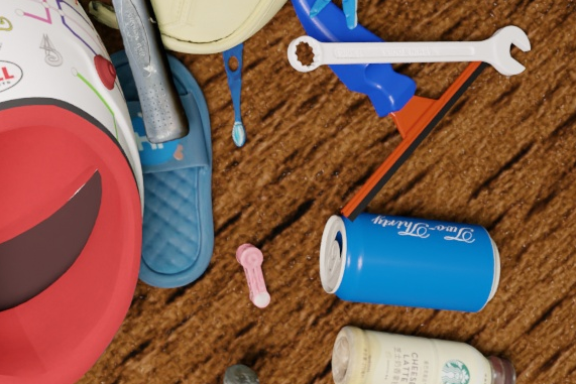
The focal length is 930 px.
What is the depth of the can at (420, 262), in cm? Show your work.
Edge pixels: (319, 253), (500, 269)
Actual size ~ 16.3 cm
Size in the image = sqrt((500 - 319)**2 + (269 - 253)**2) = 182 px
Depth = focal length * actual size / size in the image = 930 * 16.3 / 182 = 83.3 cm
